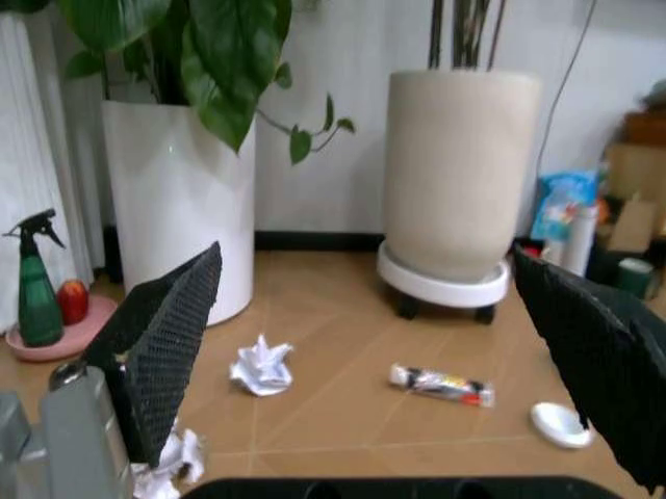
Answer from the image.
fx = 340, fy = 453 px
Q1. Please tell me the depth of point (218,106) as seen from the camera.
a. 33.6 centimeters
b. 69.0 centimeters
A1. b

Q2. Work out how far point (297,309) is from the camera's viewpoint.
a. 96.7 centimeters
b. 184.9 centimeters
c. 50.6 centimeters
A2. a

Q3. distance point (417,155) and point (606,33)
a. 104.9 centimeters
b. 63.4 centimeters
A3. a

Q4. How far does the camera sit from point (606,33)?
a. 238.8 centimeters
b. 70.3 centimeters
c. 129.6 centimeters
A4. c

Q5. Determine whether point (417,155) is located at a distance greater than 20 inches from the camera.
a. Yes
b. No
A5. a

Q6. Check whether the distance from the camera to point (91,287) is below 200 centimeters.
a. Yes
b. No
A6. a

